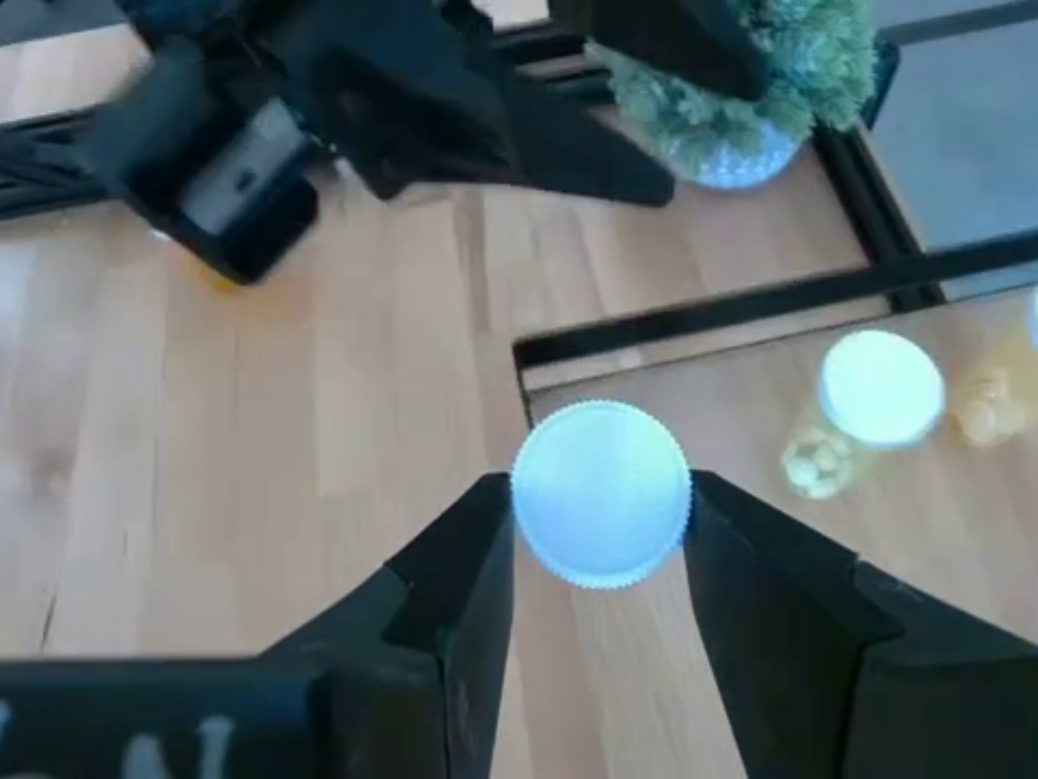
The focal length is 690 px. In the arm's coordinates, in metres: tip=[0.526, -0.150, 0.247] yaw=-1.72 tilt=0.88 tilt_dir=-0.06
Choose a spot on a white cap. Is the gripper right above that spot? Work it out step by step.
White cap: pixel (597, 496)
Where the gripper would land: (608, 501)
Error right in the image ≈ -0.002 m
Error up in the image ≈ -0.001 m
Image right, in the arm's axes = (cos(yaw), sin(yaw)) = (cos(-1.72), sin(-1.72)) = (-0.149, -0.989)
Image up, in the arm's axes = (-sin(yaw), cos(yaw)) = (0.989, -0.149)
Move = error right * image right + error up * image up = -0.002 * (-0.149, -0.989) + (-0.001) * (0.989, -0.149) = (-0.001, 0.002) m
Target = tip + move = (0.526, -0.150) + (-0.001, 0.002) = (0.525, -0.148) m
Length of the move = sqrt((-0.001)^2 + 0.002^2) = 0.002 m
Lined up (within 0.02 m)? 0.002 < 0.02, so yes
